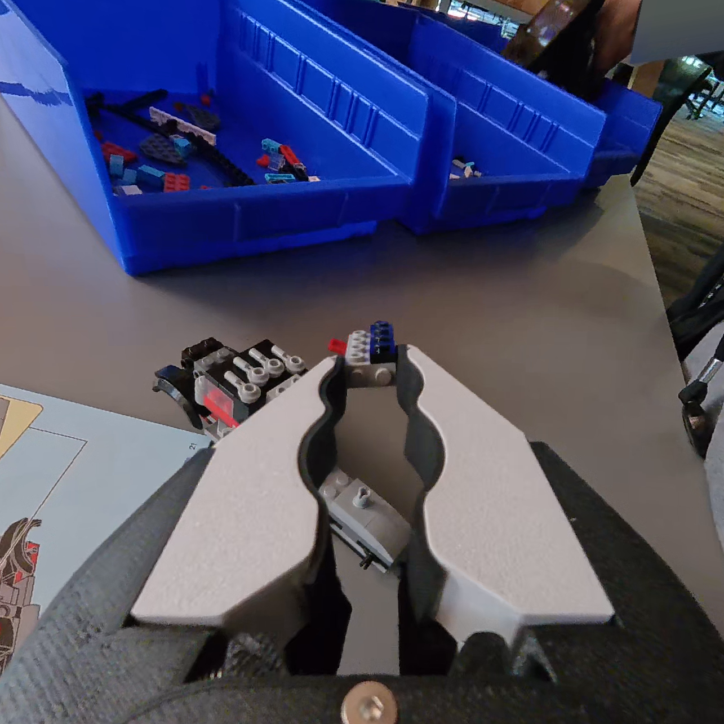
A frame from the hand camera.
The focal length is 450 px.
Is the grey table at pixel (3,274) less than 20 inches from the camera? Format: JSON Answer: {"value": true}
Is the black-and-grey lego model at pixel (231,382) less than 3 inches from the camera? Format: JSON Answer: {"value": false}
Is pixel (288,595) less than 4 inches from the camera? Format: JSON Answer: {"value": true}
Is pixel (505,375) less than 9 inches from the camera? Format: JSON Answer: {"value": false}
